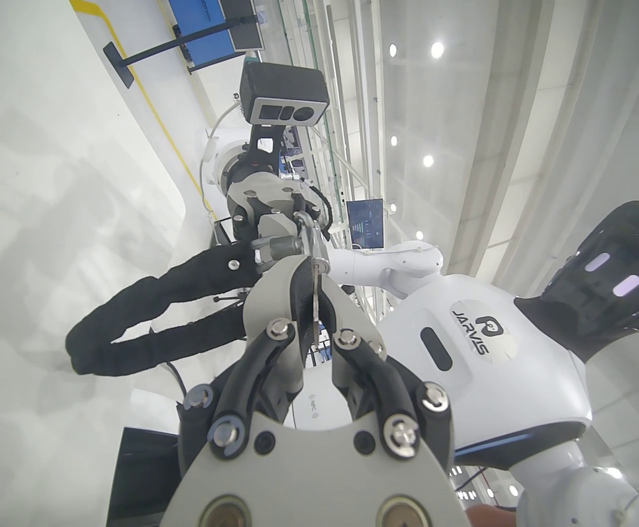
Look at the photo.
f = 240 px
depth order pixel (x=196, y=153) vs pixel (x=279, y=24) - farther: Pixel (x=279, y=24)
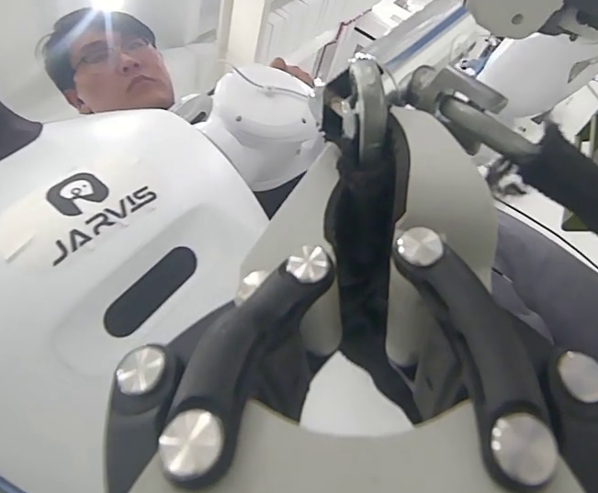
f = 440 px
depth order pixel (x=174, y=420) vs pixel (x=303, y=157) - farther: Pixel (x=303, y=157)
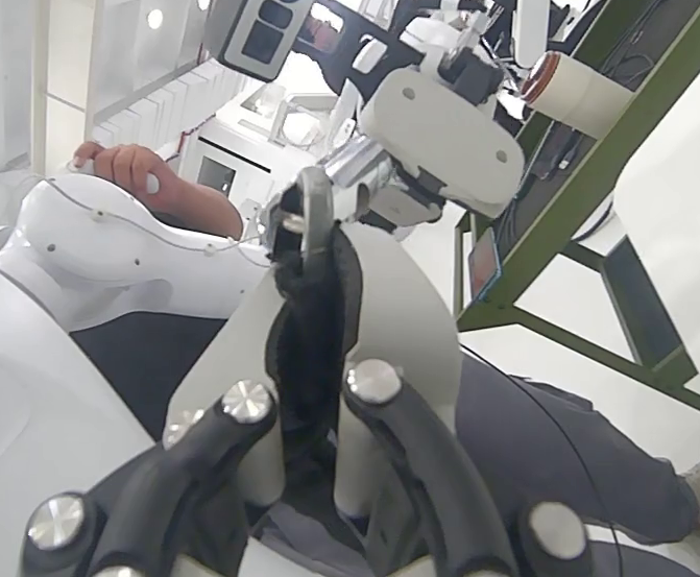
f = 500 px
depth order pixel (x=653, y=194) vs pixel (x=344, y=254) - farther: Pixel (x=653, y=194)
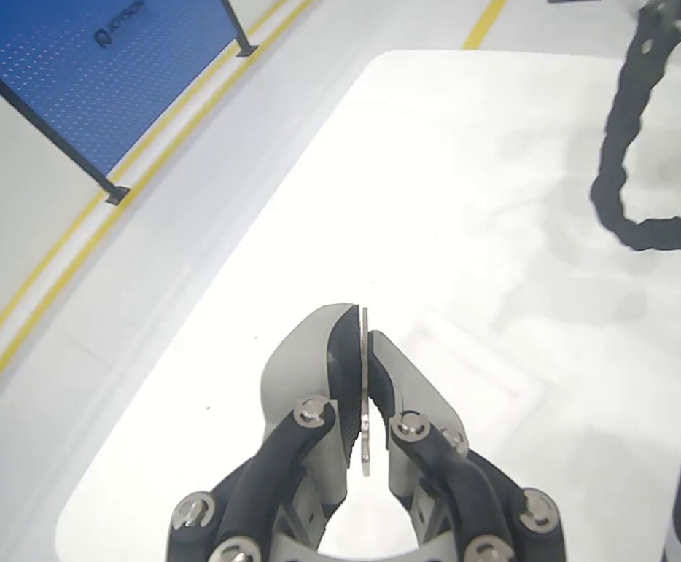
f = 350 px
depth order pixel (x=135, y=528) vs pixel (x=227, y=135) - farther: Pixel (x=227, y=135)
